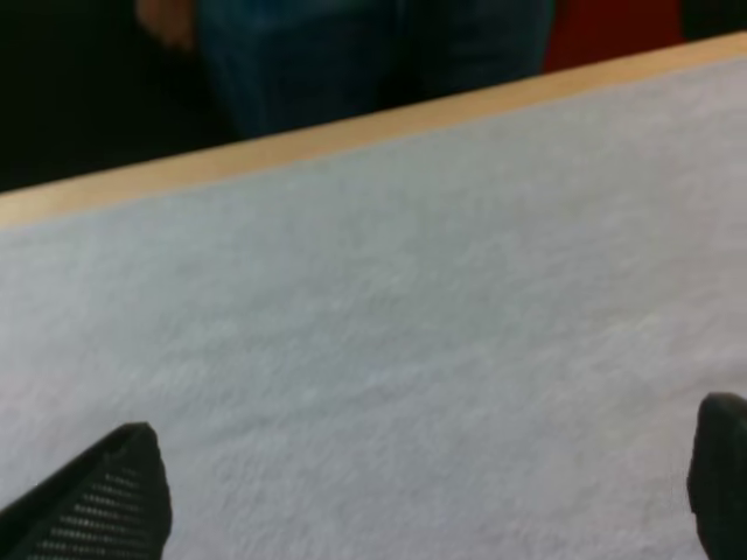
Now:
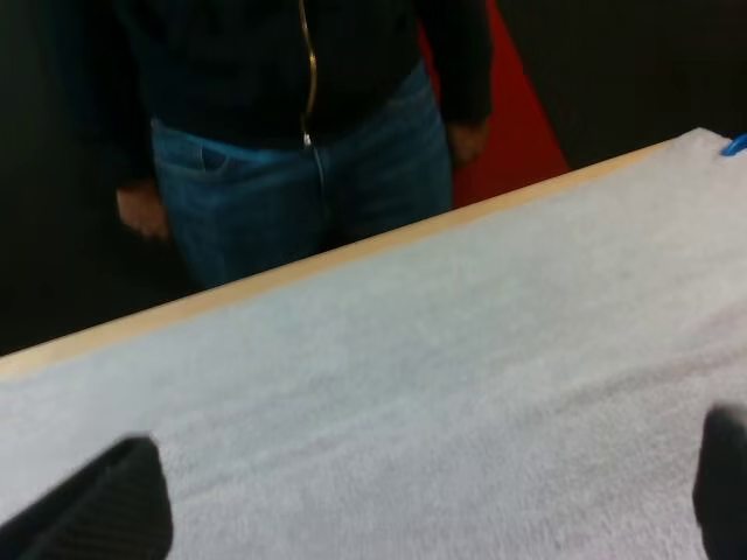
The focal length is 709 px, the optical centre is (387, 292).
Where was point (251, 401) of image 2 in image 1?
[295, 314]
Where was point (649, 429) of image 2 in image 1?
out of view
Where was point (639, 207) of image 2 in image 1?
out of view
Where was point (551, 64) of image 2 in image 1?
out of view
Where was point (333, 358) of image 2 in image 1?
[400, 271]
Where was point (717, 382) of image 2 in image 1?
out of view
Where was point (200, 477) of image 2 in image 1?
[231, 414]
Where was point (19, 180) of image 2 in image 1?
out of view
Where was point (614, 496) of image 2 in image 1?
out of view
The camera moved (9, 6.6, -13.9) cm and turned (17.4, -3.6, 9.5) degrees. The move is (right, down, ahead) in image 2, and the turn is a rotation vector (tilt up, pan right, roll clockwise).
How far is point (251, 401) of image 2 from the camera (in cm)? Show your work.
In image 1: (295, 314)
Lens distortion: small
Corrected for the turn = (295, 314) rotated by (-17.4, 3.6, -9.5) degrees = (360, 549)
Shift in y = 549 - 401 = 148 px
Pixels from centre = 549 - 292 = 257 px
Depth = (focal length * move down - pixels from centre * move ahead) / shift = (709 * 6.6 - 257 * (-13.9)) / 148 = (4679.4 - (-3572.3)) / 148 = 8251.7 / 148 = 55.8 cm
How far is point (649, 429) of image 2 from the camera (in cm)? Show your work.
In image 1: out of view, so can't triangulate
Estimated depth: about 46.8 cm
